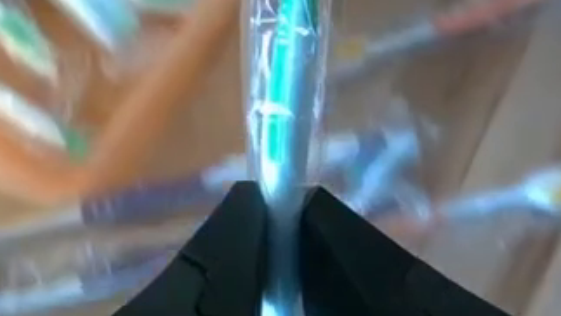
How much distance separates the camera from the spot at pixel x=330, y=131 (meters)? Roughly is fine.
Approximately 0.24 m
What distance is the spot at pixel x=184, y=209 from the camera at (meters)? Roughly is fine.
Approximately 0.22 m
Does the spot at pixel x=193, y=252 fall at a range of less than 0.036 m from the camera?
No
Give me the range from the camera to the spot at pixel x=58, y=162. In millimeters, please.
Approximately 218 mm
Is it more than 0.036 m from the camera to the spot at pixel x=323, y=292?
Yes
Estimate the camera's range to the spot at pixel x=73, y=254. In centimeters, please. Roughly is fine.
Approximately 21 cm
